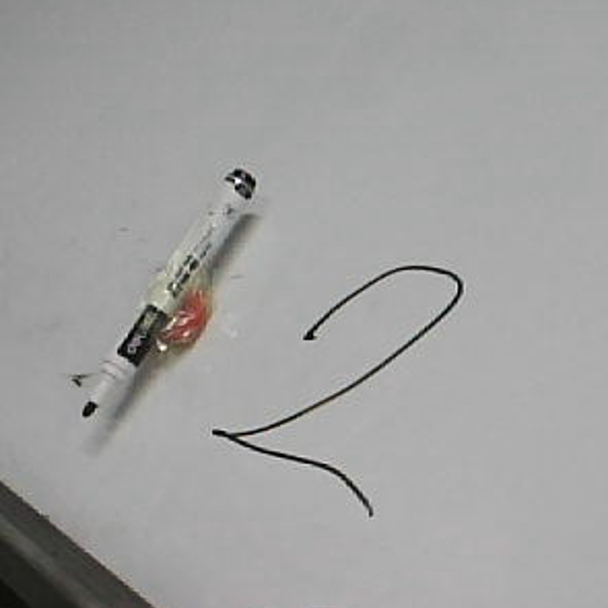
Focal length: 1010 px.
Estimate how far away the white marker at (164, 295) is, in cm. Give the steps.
Actual size ≈ 13.7 cm
Edges: (86, 415), (247, 172)
Apparent size = √((247 − 86)² + (415 − 172)²) = 291 px
Depth = focal length × actual size / apparent size = 1010 × 13.7 / 291 = 47.5 cm
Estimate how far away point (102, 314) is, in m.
0.524
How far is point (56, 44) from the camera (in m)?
0.700
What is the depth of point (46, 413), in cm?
50.7
